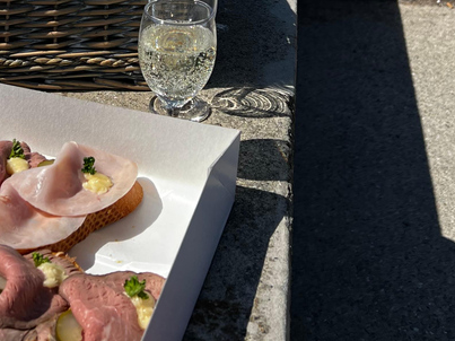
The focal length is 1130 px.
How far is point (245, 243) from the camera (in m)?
0.725
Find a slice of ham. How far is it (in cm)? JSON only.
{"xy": [71, 180], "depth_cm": 71.3}
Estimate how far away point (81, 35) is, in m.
0.863
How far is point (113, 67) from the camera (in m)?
0.879
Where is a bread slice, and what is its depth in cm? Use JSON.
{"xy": [97, 220], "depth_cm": 70.7}
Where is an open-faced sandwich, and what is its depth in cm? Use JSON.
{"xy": [61, 200], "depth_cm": 70.2}
